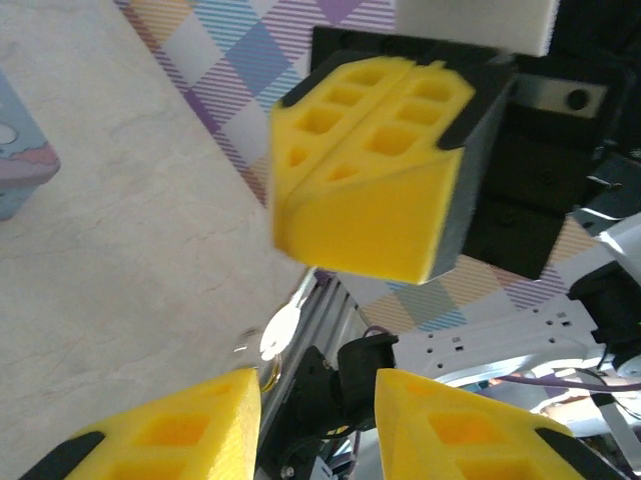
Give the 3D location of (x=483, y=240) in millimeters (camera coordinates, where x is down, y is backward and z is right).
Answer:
(0, -134, 57)

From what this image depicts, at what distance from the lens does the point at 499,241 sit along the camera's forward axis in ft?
0.430

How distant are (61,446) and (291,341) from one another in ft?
1.648

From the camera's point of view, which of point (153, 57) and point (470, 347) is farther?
point (153, 57)

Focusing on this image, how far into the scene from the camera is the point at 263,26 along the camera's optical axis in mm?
647

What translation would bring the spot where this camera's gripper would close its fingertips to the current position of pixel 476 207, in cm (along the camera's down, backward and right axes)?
(-4.7, -3.9, 5.3)

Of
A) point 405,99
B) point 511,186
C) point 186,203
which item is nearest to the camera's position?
point 405,99

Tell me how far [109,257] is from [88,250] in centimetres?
2.0

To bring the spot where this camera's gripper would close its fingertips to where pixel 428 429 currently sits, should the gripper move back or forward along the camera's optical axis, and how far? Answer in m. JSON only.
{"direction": "back", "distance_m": 0.027}

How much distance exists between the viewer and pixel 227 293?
494 mm

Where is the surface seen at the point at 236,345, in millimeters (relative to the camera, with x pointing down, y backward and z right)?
(122, -461, -91)

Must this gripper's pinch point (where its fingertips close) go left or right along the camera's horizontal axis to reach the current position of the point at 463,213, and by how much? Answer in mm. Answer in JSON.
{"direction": "right", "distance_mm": 37}

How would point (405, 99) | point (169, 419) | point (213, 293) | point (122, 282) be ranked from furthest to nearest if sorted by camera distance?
point (213, 293) → point (122, 282) → point (405, 99) → point (169, 419)

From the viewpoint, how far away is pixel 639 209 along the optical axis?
0.199 m

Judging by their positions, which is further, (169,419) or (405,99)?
(405,99)

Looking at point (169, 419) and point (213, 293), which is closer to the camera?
point (169, 419)

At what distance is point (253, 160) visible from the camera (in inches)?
28.89

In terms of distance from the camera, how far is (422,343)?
0.412 m

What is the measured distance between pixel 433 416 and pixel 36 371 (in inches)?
12.44

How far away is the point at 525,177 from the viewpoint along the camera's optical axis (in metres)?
0.122

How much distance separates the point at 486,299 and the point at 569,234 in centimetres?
17.3

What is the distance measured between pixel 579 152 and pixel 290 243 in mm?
92

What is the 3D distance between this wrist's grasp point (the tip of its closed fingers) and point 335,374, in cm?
39.3

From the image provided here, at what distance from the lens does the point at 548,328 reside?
381 millimetres

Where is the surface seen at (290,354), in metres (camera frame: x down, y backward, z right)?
(0.154, -0.535, -0.032)

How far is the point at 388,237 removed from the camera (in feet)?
0.277

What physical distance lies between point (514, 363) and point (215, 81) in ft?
2.086
